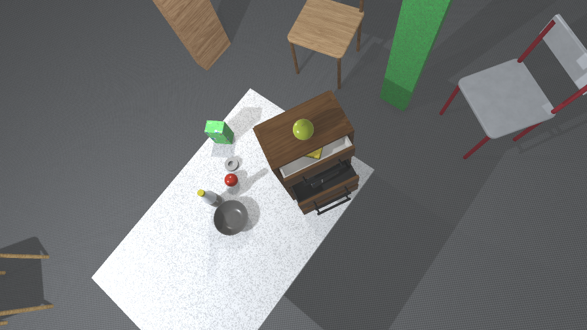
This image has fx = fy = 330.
At what distance from the camera does the bottle seen at (211,198) appear?
1.49 m
Distance, the box seen at (219,131) to the spot at (278,91)?
1.30 m
Please tell me the depth of the spot at (346,131) as seen from the camera.
1.09 m
From the camera's viewpoint, is the box seen at (219,131) closer in than the spot at (278,91)?
Yes
